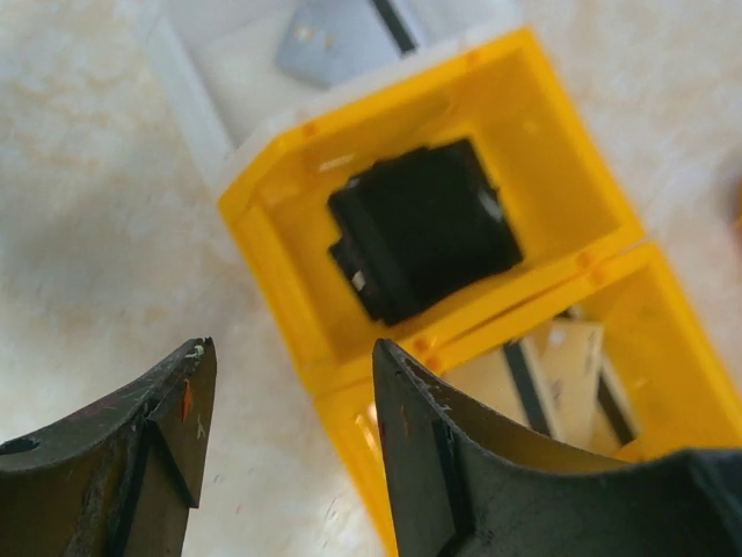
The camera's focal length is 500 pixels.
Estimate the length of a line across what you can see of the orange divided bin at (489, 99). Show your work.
True size ≈ 17.8 cm
Edges: (313, 396), (640, 228)
Size in the image = √((640 − 313)² + (396 − 228)²) = 368 px
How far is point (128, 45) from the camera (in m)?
0.327
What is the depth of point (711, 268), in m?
0.313
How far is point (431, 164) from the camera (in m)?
0.309
